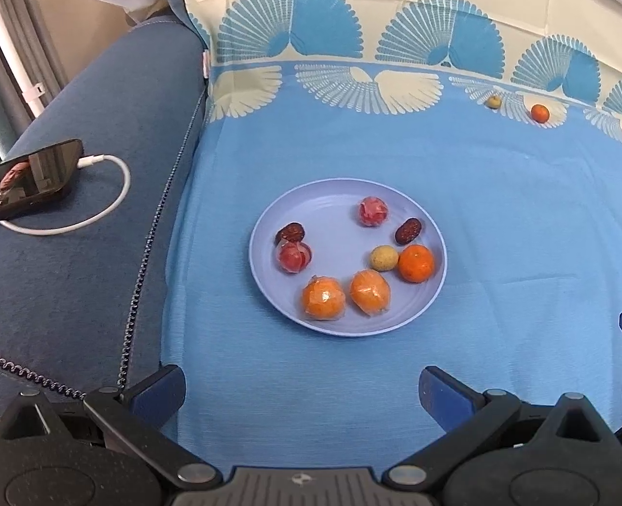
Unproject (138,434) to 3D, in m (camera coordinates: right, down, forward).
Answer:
(-0.040, 0.041, 0.067)

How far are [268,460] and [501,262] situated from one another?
0.319m

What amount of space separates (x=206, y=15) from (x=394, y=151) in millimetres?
417

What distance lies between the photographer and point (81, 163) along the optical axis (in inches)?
9.60

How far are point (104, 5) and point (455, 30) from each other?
0.813 meters

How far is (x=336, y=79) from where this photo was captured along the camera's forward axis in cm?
60.9

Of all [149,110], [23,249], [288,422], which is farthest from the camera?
[149,110]

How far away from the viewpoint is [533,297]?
338 mm

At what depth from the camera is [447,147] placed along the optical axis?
49.9cm

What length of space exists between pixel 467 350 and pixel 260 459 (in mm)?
210

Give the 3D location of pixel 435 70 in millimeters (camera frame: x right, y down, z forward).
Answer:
(247, -368, 621)

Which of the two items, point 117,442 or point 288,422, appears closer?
point 117,442

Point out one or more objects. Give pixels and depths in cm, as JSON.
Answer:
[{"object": "phone", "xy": [8, 189], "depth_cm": 21.8}, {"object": "pale blue plate", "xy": [339, 319], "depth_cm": 32.8}, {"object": "small yellow fruit", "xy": [383, 258], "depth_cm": 35.2}]

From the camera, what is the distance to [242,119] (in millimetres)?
557

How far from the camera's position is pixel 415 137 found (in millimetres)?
514

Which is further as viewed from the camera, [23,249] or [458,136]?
[458,136]

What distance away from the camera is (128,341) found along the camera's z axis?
26.4 centimetres

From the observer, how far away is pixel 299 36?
1.880 ft
